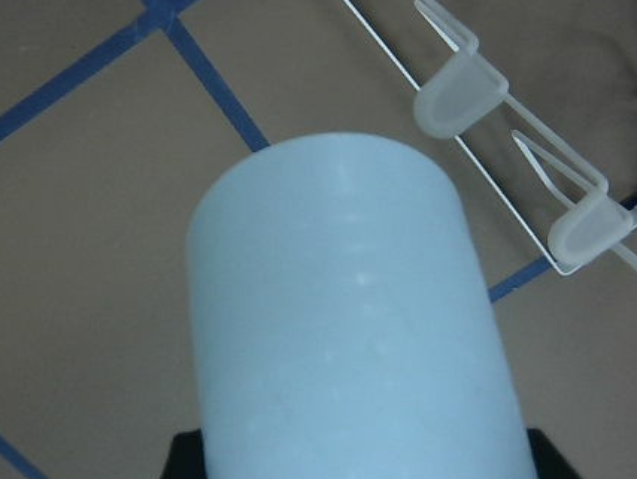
(1) Is point (108, 440) less than 90 cm from the camera? True or false?
Solution: true
(2) Is point (355, 218) less than 30 cm from the camera? True or false?
Solution: true
(3) Is point (88, 397) less than 23 cm from the camera? True or false?
Solution: false
(4) Is point (18, 85) less than 80 cm from the camera? True or false?
Solution: true
(5) Is point (454, 105) less than 8 cm from the camera? True or false?
Solution: false
(6) Is point (476, 396) less than 27 cm from the camera? True or false?
Solution: true
(7) How far does point (373, 39) lie from the point of view of this shot?
Solution: 34.1 cm
